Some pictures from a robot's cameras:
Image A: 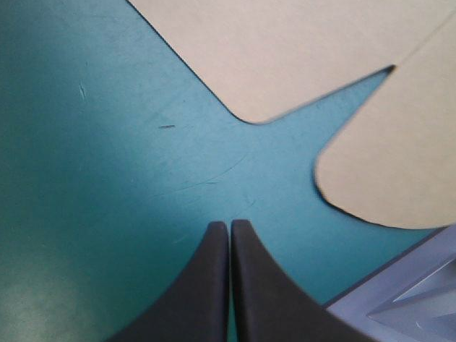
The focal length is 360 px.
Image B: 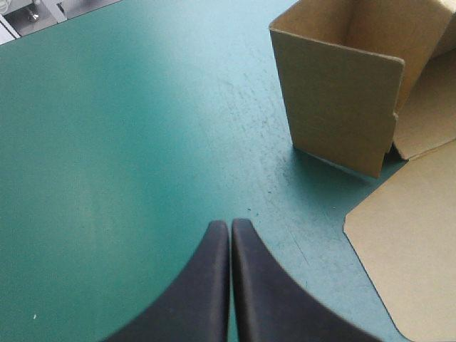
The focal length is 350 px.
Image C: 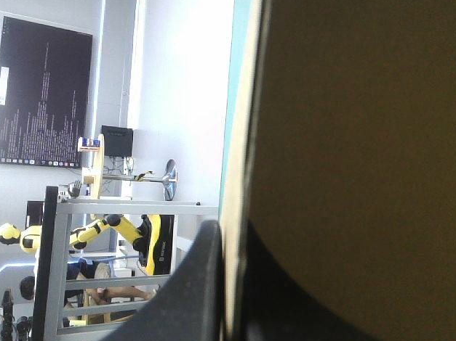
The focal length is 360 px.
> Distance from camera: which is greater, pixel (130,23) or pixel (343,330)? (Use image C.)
pixel (130,23)
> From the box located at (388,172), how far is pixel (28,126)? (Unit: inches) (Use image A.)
about 8.1 inches
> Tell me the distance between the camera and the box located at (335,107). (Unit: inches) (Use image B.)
about 12.3 inches
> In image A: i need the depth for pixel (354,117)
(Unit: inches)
about 8.5 inches
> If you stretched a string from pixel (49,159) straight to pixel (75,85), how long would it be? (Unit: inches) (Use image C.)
about 42.0 inches
